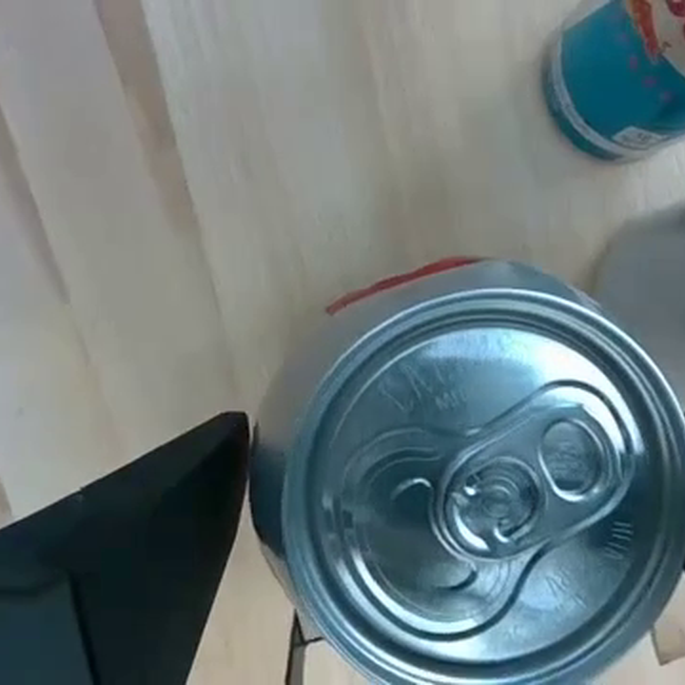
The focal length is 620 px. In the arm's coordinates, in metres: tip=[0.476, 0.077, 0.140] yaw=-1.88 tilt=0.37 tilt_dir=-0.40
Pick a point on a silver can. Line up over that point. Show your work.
Silver can: pixel (482, 478)
Where the gripper would land: (462, 448)
Offset right in the image ≈ -0.001 m
Offset up in the image ≈ 0.001 m
Image right, in the arm's axes = (cos(yaw), sin(yaw)) = (cos(-1.88), sin(-1.88)) = (-0.304, -0.953)
Image up, in the arm's axes = (-sin(yaw), cos(yaw)) = (0.953, -0.304)
Move = offset right × image right + offset up × image up = -0.001 × (-0.304, -0.953) + 0.001 × (0.953, -0.304) = (0.001, 0.001) m
New position = tip + move = (0.476, 0.077) + (0.001, 0.001) = (0.477, 0.078) m
Distance to move = √(0.001² + 0.001²) = 0.001 m
Lined up before the move (within 0.02 m)? 0.001 < 0.02, so yes
